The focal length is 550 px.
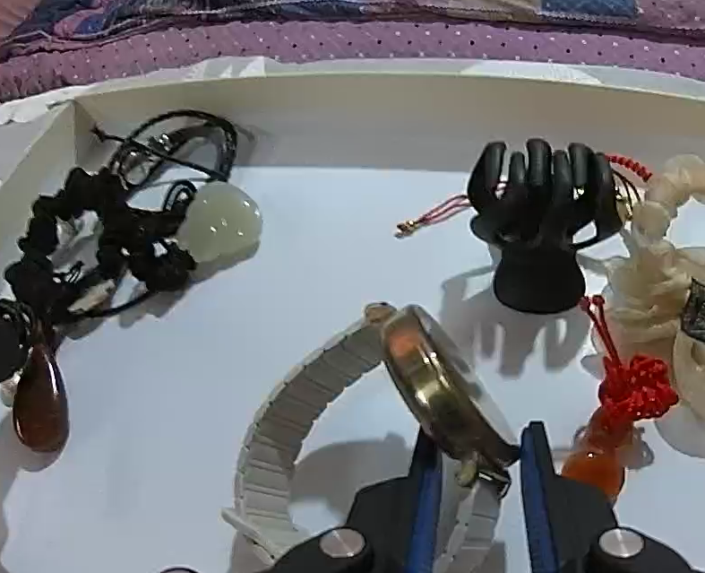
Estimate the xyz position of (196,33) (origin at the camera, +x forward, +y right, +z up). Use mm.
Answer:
(994, -332, 493)

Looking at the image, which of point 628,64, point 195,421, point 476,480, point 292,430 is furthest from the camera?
point 628,64

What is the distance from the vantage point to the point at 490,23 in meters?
0.825

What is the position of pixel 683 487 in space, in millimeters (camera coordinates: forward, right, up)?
(128, 91, -58)

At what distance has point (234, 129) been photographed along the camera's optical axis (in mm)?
244

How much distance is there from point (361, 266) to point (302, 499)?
3.32 inches

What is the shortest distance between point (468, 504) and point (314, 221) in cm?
13.4

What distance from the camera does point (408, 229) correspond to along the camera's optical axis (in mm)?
203

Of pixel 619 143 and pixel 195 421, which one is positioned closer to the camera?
pixel 195 421

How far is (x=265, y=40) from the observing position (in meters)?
0.935

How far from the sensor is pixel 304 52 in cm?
90.2

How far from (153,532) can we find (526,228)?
146 millimetres

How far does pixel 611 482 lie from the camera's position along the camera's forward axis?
12.9 centimetres

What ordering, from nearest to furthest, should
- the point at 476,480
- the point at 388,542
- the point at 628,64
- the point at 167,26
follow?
the point at 388,542, the point at 476,480, the point at 628,64, the point at 167,26

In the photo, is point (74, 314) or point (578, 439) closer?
point (578, 439)

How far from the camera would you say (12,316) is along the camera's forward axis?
16.4 centimetres

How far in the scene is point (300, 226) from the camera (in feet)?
0.702

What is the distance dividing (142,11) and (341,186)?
1118 millimetres

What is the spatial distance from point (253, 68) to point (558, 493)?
0.276 meters

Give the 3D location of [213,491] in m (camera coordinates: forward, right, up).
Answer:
(0.154, -0.044, -0.060)

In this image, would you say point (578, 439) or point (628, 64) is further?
point (628, 64)

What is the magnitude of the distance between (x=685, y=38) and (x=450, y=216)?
81.5 cm

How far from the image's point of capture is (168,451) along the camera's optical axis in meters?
0.165
